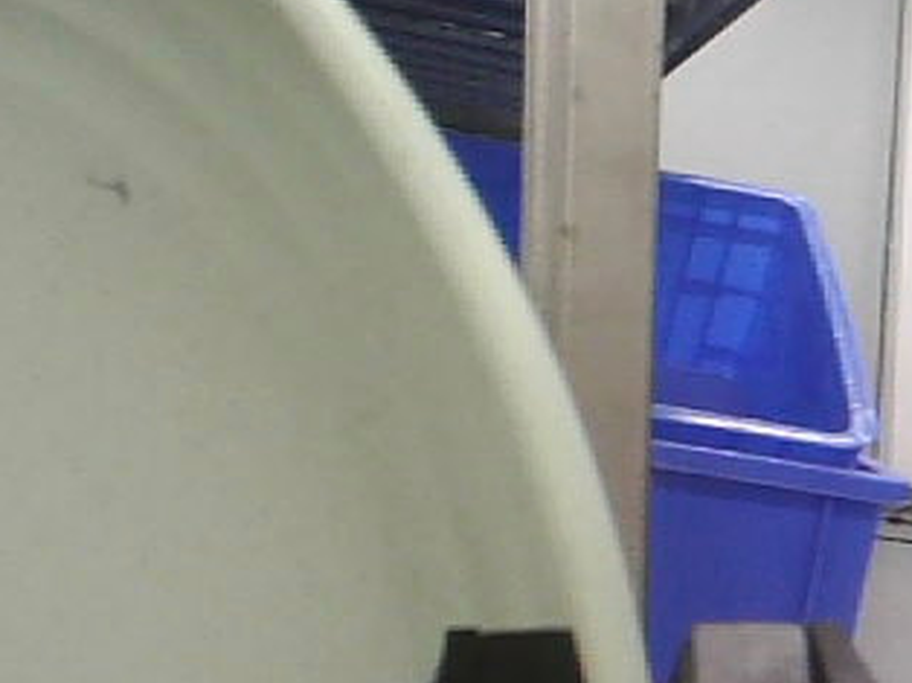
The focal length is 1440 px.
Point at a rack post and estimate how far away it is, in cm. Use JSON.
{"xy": [596, 65], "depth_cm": 67.2}
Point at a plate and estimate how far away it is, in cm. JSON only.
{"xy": [94, 443], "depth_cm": 15.9}
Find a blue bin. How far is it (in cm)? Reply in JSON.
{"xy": [744, 428], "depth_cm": 75.7}
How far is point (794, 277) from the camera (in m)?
1.022
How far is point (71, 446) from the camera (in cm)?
16.0
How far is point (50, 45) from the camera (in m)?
0.149
